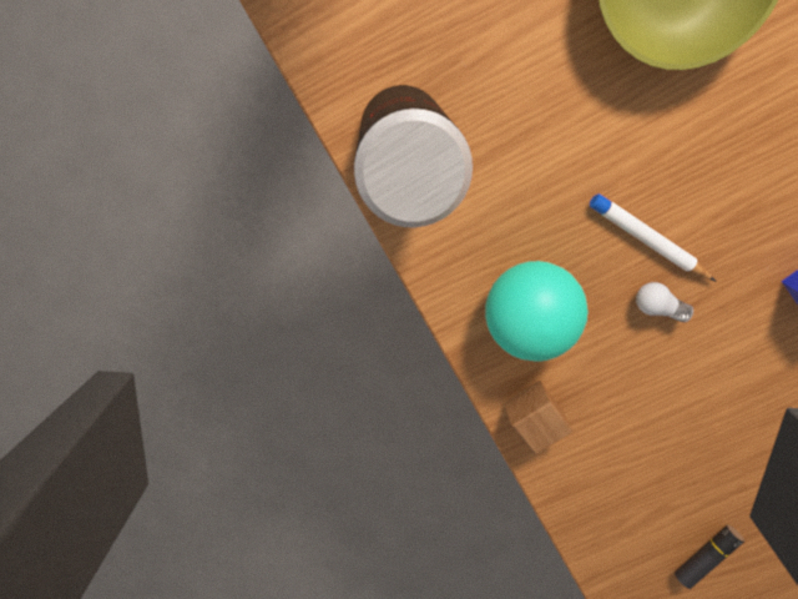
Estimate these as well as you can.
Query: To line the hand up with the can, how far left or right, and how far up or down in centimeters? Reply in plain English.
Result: Move the gripper 0.8 cm left and 1.1 cm up.
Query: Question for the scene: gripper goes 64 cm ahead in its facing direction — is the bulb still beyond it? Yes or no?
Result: no
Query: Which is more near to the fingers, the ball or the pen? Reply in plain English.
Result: The ball is closer.
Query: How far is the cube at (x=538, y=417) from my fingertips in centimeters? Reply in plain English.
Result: It's 36.7 cm.
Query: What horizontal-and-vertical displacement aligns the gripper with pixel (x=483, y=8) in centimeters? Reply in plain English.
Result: The offset is 3.4 cm right and 7.6 cm up.
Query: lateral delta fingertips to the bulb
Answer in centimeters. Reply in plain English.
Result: About 16.6 cm right.
